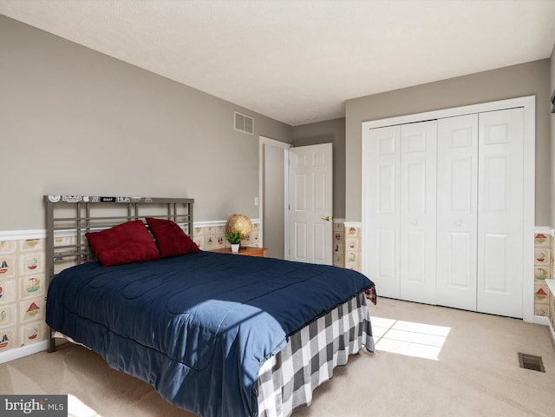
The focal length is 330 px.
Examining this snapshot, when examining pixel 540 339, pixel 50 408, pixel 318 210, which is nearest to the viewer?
pixel 50 408

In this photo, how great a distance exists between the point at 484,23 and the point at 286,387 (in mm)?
2933

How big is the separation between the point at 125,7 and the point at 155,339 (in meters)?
2.23

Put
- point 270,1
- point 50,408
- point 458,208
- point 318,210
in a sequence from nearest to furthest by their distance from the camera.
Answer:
1. point 50,408
2. point 270,1
3. point 458,208
4. point 318,210

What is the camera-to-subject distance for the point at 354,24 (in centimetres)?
254

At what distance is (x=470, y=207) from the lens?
3.52 metres

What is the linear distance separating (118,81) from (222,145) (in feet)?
4.79

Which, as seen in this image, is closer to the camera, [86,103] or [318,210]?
[86,103]

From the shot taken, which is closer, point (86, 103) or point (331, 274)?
point (331, 274)

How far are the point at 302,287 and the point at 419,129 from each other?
2768 mm

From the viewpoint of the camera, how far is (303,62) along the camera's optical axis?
3184mm

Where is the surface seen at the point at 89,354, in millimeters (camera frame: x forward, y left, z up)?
(2494, 1435, -1117)

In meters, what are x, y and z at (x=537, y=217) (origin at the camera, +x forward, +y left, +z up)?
(3.17, -2.52, -0.09)

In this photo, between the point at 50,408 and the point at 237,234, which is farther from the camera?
the point at 237,234

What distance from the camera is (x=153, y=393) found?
6.45 feet

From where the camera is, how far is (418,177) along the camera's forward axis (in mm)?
3838

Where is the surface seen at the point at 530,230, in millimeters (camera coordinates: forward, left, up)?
(3201, -2479, -217)

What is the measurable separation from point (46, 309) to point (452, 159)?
4086 millimetres

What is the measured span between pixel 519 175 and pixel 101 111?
408 cm

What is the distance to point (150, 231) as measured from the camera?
315cm

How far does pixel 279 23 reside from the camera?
2514 millimetres

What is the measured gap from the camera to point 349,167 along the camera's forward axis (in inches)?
171

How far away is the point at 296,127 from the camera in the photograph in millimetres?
5621
